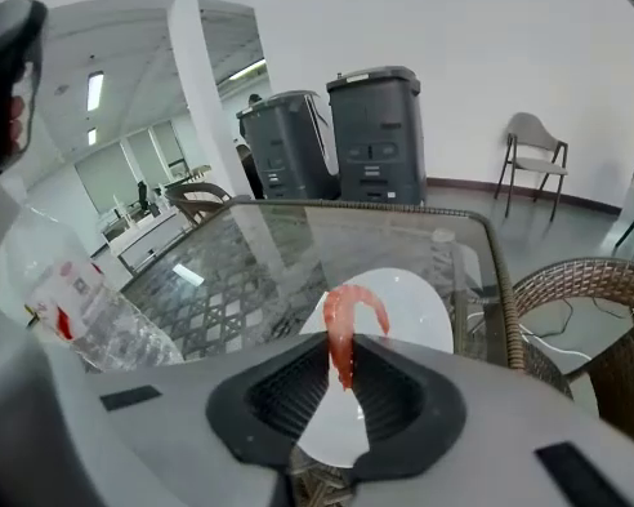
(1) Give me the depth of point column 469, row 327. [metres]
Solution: 0.154 m
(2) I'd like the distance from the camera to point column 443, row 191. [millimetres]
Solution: 1509 mm
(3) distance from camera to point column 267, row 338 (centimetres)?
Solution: 21.3 cm
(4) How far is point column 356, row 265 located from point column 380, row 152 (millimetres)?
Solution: 1061 mm
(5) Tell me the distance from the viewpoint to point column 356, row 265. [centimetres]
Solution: 25.9 cm
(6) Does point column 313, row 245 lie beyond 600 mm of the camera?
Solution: no
